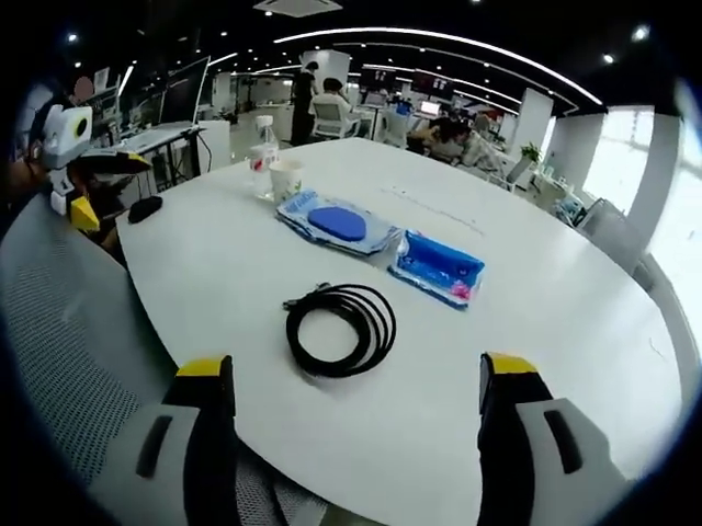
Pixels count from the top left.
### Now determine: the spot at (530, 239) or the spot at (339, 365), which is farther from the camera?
The spot at (530, 239), it's more distant.

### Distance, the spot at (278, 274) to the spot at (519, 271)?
Roughly 451 mm in a straight line.

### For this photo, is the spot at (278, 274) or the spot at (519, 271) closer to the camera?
That's the spot at (278, 274).

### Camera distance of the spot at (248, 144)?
Roughly 3750 mm.

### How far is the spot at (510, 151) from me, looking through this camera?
The spot at (510, 151) sits about 4078 mm away.

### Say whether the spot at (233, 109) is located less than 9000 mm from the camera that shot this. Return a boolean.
true

